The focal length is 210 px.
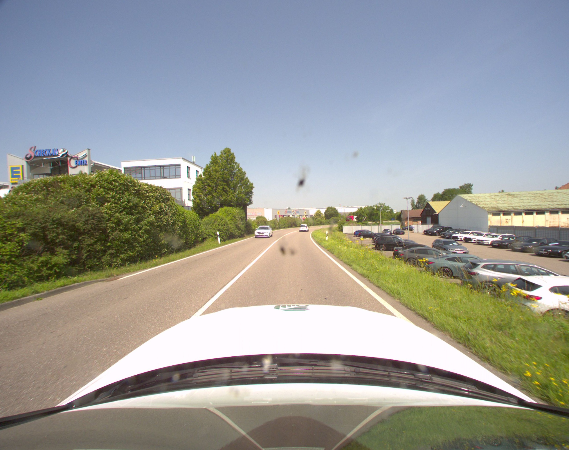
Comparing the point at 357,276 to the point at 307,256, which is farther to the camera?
the point at 307,256

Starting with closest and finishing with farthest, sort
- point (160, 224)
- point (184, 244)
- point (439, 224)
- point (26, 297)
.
point (26, 297) → point (160, 224) → point (184, 244) → point (439, 224)

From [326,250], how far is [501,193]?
48976 mm

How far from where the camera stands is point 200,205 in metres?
24.7

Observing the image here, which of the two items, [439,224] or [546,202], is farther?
[439,224]

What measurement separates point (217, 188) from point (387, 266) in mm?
21778

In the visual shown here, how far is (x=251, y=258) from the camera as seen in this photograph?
10.1m

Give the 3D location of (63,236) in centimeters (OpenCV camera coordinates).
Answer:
(-620, 36, 587)

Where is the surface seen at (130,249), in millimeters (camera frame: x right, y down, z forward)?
(-5988, 976, 8075)

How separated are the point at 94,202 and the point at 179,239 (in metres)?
5.38

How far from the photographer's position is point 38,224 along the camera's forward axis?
5446mm

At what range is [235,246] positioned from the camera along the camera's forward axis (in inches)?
616

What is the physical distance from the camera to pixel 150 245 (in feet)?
30.2

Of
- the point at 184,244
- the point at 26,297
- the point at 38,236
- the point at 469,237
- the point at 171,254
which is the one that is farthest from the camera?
the point at 469,237

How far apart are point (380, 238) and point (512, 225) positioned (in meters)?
25.2

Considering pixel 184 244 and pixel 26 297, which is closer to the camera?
pixel 26 297

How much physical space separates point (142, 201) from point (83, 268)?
320 centimetres

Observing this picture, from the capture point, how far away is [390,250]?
84.6 ft

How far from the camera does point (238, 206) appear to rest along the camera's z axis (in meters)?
25.6

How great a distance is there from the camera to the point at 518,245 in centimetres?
2260

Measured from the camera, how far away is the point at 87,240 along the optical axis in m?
6.55

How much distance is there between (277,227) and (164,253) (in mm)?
45281

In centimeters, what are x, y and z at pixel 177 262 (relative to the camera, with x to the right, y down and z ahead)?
(-476, 164, 914)
